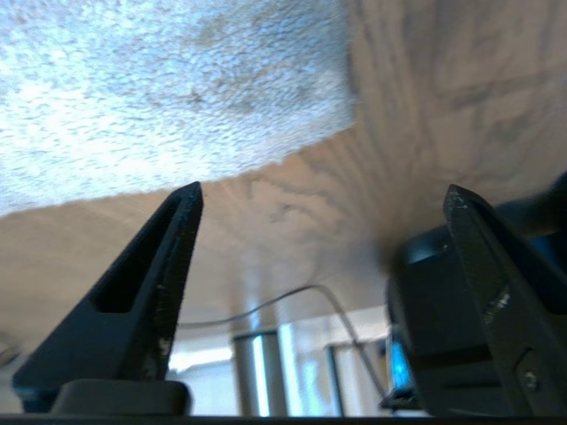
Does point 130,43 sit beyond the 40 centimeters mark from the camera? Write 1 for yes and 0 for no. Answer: 0
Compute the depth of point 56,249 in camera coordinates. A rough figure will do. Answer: Roughly 41 centimeters from the viewpoint.
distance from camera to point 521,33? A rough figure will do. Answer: Close to 22 centimeters.
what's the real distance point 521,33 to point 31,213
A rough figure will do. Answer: Somewhere around 39 centimeters.
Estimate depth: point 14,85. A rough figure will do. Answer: Point 14,85 sits about 19 centimeters away.
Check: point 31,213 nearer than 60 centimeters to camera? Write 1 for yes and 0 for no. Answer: 1
